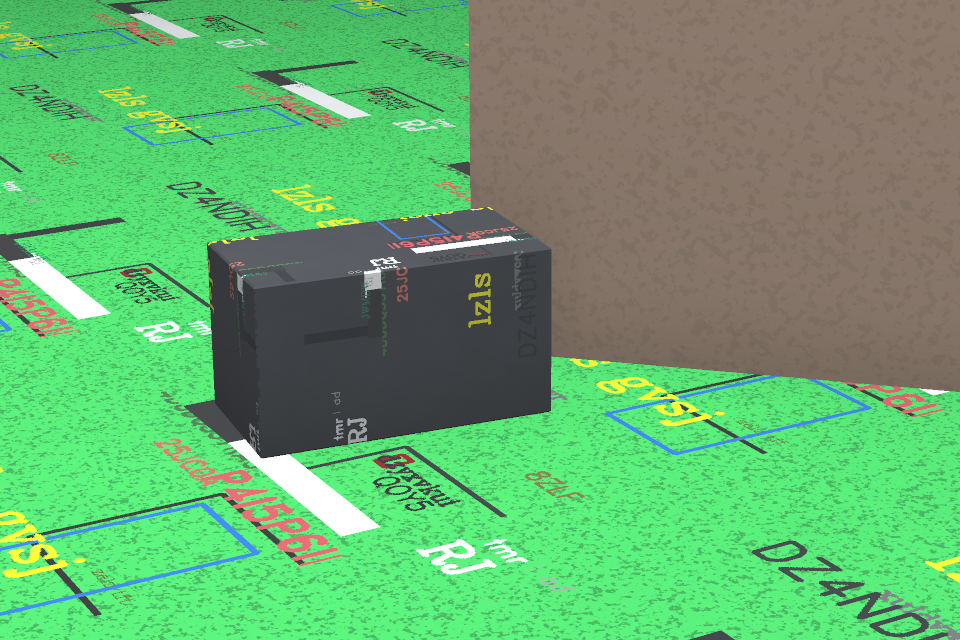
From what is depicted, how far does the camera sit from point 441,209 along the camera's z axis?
1203mm

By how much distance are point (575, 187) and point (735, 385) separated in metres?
0.11

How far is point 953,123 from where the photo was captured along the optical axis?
904 millimetres

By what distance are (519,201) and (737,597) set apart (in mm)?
262

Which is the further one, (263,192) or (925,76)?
(263,192)

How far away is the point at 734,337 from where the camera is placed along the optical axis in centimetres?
95.9

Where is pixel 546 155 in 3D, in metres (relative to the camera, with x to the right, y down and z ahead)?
(0.029, -0.071, 0.955)

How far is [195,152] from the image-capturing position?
131.9 cm

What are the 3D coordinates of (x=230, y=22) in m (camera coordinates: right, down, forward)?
(-0.188, -0.224, 1.675)

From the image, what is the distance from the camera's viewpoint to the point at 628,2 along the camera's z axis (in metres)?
0.92

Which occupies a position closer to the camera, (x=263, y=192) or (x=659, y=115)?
(x=659, y=115)

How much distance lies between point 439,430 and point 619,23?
18.6cm

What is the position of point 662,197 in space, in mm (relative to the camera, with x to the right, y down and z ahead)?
(78, -52, 947)

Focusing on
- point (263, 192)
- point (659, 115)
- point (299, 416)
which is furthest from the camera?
point (263, 192)

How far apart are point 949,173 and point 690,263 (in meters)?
0.12

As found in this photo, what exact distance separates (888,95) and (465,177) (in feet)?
1.30

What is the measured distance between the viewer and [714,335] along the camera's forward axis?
3.154ft

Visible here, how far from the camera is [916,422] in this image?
0.91m

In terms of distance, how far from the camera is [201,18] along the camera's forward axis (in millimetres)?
1690

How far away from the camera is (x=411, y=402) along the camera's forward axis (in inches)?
35.23

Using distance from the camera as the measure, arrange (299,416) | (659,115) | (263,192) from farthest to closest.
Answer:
(263,192), (659,115), (299,416)

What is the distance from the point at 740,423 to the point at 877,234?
0.10m
